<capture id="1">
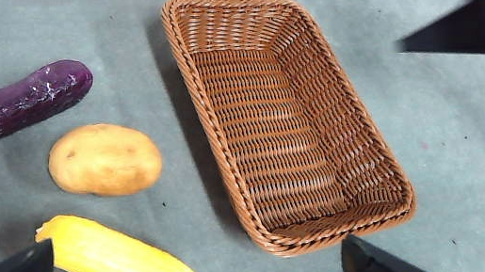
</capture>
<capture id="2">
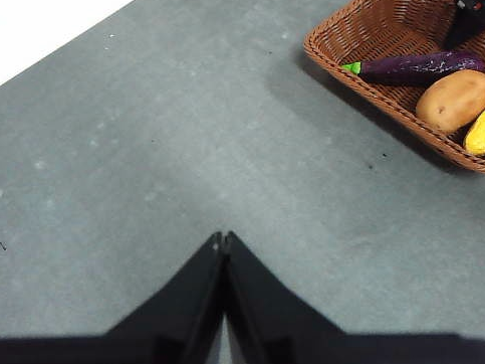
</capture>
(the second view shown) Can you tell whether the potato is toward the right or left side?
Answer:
right
